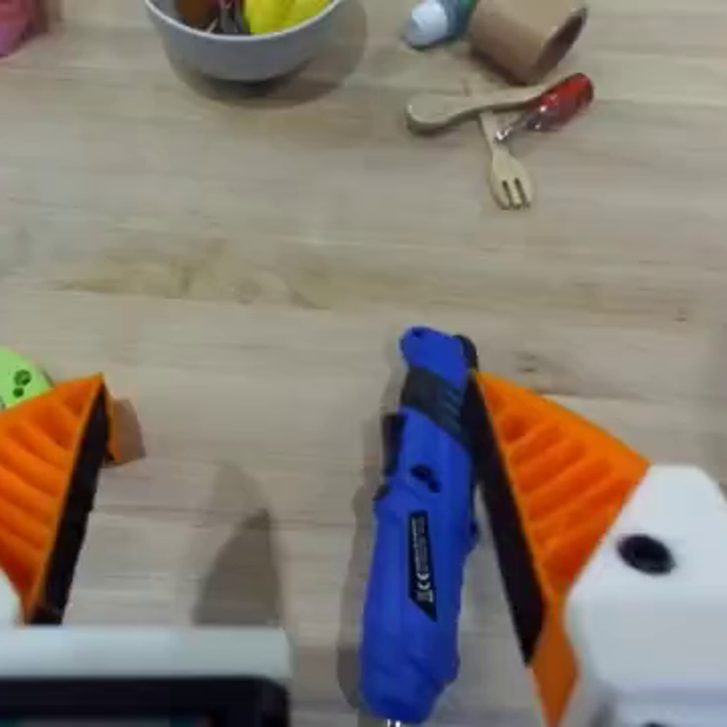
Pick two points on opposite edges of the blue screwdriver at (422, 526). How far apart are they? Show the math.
True span ≈ 5.0 cm
Endpoints: (376, 522), (477, 531)
Span in the image = √((477 - 376)² + (531 - 522)²) = 101 px
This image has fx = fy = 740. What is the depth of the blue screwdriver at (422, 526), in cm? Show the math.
Distance = focal length · true span / span in the image = 740 · 5.0 / 101 = 36.6 cm
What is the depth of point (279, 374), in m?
0.440
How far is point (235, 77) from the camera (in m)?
0.499
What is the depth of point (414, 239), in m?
0.476
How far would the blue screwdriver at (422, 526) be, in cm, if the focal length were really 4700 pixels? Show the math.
Distance = focal length · true span / span in the image = 4700 · 5.0 / 101 = 232.7 cm
